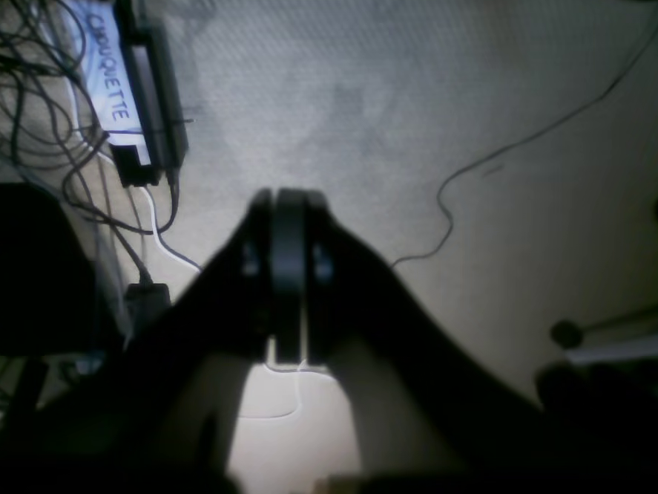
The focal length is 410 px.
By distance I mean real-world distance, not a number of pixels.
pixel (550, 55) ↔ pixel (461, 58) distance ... 150mm
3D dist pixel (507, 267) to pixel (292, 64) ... 653mm
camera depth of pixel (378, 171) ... 770mm
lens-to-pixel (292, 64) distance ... 633mm
